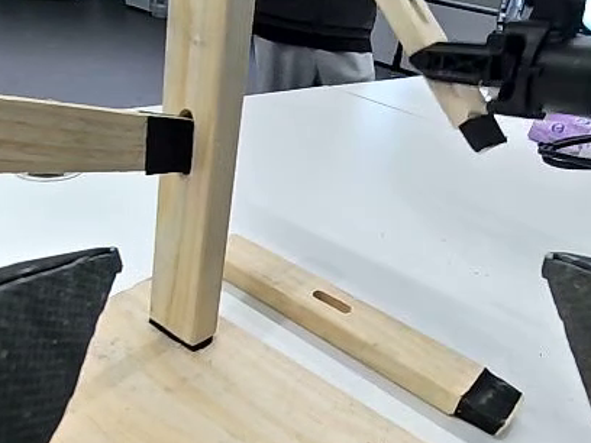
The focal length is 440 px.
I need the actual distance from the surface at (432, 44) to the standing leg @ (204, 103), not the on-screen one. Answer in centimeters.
17.5 cm

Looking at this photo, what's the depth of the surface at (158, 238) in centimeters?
23.6 cm

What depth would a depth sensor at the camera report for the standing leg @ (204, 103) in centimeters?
20.8 cm

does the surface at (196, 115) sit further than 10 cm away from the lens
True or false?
true

